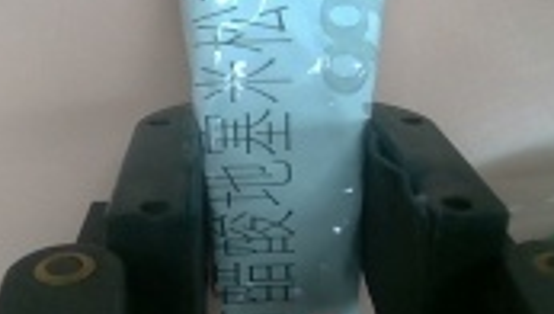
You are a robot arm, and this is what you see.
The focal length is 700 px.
<question>how far between the red-and-silver tube at pixel column 286, row 65 and point column 75, row 36</question>
<answer>3.5 centimeters</answer>
<question>I want the one farther from the camera, point column 459, row 91 or the red-and-silver tube at pixel column 286, row 65.</question>
<answer>point column 459, row 91</answer>
<question>Give the depth of point column 75, row 36 relative to the camera.</question>
<answer>10.2 centimeters</answer>
<question>Depth of point column 360, row 273 from the viewer?</question>
<answer>9.9 centimeters</answer>
<question>i need the depth for point column 494, row 100</question>
<answer>10.8 centimeters</answer>
<question>Give the depth of point column 24, row 88 relative to the camera.</question>
<answer>10.3 centimeters</answer>
